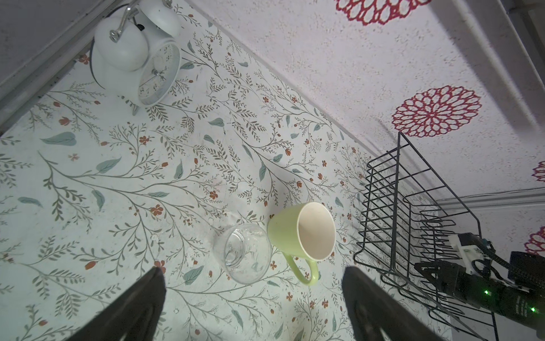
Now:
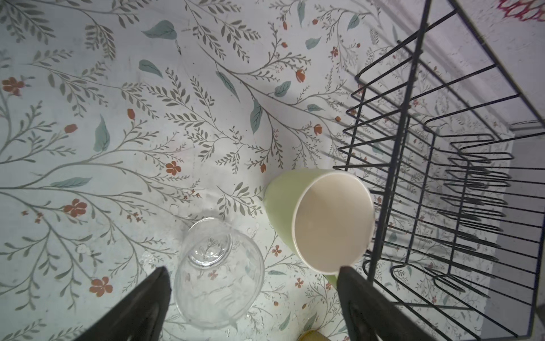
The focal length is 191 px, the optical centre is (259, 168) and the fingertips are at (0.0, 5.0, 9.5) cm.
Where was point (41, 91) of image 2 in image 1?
[155, 143]
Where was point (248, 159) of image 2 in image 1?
[257, 196]
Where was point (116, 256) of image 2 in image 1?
[172, 247]
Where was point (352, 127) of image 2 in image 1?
[320, 186]
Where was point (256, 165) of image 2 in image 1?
[261, 201]
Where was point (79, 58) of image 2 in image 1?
[176, 130]
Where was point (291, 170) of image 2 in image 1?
[283, 207]
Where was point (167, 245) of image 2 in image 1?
[203, 245]
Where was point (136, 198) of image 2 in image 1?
[190, 210]
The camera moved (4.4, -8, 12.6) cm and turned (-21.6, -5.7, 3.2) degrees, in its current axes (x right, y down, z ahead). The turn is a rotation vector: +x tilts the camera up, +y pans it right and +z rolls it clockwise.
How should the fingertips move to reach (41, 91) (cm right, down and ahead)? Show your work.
Match in image 1: (155, 143)
Lens distortion: small
With the camera's turn undone = (155, 143) rotated by (21.6, 5.7, -3.2) degrees = (164, 72)
Shift in x = 164 − 41 = 123 px
Pixels from centre = 164 − 259 = -95 px
Depth = (focal length × move right − pixels from centre × move ahead) ÷ shift = (191 × 4.4 − (-95) × 12.6) ÷ 123 = (840.4 − (-1197)) ÷ 123 = 2037.4 ÷ 123 = 16.6 cm
Right of the camera ≈ -19.1 cm
Down from the camera ≈ -6.4 cm
From the fingertips = (right, down, depth) − fingertips = (-19.1, -6.4, 16.6) − (0.0, 5.0, 9.5) = (-19.1, -11.4, 7.1) cm
Is that point where the fingertips would close? no
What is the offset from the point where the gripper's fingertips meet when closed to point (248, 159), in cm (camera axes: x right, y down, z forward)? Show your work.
Match in image 1: (257, 196)
Lens distortion: small, but non-square pixels can throw off triangulation
Estimated depth ≈ 23.2 cm
Right of the camera = (x − centre x) × depth ÷ focal length = (248 − 259) × 23.2 ÷ 191 = -1.3 cm
Down from the camera = (y − centre y) × depth ÷ focal length = (159 − 168) × 23.2 ÷ 191 = -1.1 cm
From the fingertips = (right, down, depth) − fingertips = (-1.3, -1.1, 23.2) − (0.0, 5.0, 9.5) = (-1.3, -6.1, 13.7) cm
Is that point where the fingertips would close? no
